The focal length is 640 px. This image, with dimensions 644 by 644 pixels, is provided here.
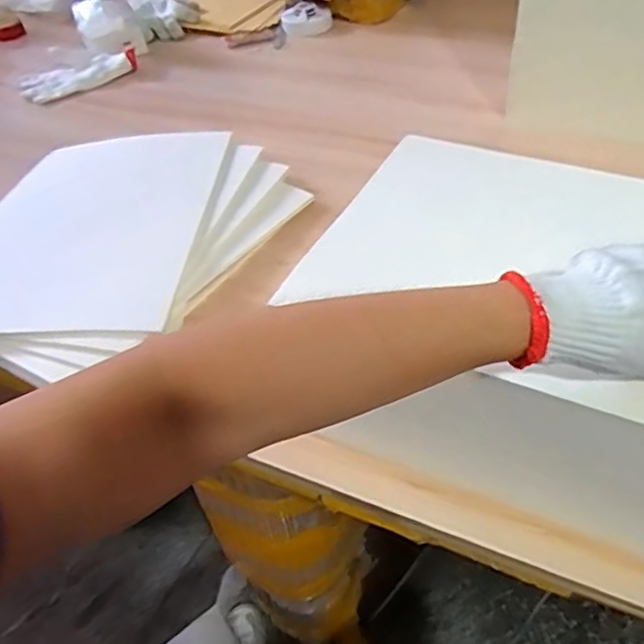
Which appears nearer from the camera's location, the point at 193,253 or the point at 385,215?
the point at 385,215

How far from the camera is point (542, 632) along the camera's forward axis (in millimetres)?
1303

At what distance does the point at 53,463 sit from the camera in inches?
11.91

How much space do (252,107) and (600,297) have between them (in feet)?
2.805

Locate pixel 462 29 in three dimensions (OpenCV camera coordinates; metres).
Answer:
(0.282, -0.584, 1.241)

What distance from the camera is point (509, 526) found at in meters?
0.513

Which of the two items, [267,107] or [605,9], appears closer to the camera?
[605,9]

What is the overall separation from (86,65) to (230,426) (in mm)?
1073

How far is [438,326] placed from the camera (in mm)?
341

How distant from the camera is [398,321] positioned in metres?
0.344

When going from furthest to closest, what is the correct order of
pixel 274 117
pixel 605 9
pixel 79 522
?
pixel 274 117 > pixel 605 9 > pixel 79 522

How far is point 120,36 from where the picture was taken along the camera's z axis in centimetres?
123.8

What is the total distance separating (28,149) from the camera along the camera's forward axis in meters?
1.073

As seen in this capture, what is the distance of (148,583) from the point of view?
57.86 inches

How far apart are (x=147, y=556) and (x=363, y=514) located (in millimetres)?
1115

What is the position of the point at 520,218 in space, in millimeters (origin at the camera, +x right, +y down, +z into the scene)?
(184, -96, 576)

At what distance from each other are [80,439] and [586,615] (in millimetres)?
1337

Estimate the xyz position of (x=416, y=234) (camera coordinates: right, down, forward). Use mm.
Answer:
(87, -80, 575)

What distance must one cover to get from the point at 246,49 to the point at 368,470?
975mm

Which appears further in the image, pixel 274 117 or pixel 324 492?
pixel 274 117

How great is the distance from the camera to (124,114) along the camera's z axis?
1.089 m

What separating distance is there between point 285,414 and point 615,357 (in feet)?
0.610

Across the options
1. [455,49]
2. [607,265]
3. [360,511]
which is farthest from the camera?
[455,49]
